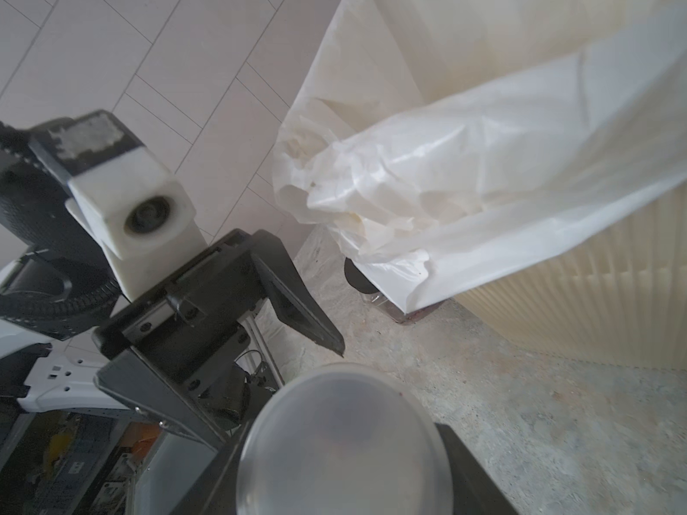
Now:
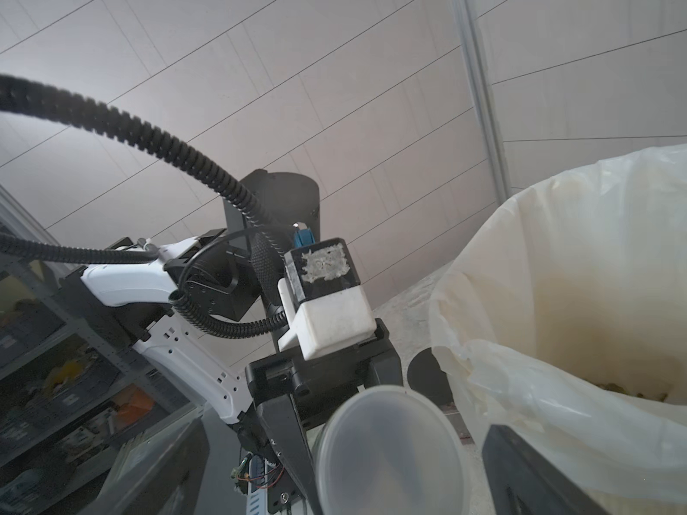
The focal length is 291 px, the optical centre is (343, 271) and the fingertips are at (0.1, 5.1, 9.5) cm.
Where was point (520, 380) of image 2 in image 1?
[366, 155]
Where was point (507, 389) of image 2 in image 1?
[352, 181]
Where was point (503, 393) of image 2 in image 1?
[351, 190]
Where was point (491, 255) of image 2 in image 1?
[348, 64]
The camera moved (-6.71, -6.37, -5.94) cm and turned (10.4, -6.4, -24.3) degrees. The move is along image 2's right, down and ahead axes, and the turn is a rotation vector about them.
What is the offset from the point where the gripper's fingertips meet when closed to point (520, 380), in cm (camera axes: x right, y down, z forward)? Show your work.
Same point in image 1: (366, 155)
Lens distortion: small, but non-square pixels can throw off triangulation
Depth by eye ≈ 15.5 cm
Right of the camera ≈ 9.4 cm
Down from the camera ≈ 5.4 cm
Offset = (right, down, depth) - fingertips = (9.4, 5.4, 15.5) - (0.1, 5.1, 9.5) = (9.3, 0.3, 6.0) cm
Would closing now pinch that exact spot? no
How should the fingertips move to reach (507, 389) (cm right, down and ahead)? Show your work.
Same point in image 1: (352, 181)
Lens distortion: small, but non-square pixels can throw off triangulation
Depth by eye ≈ 15.7 cm
Right of the camera ≈ 8.9 cm
Down from the camera ≈ 5.9 cm
Offset = (right, down, depth) - fingertips = (8.9, 5.9, 15.7) - (0.1, 5.1, 9.5) = (8.8, 0.8, 6.2) cm
Would closing now pinch that exact spot? no
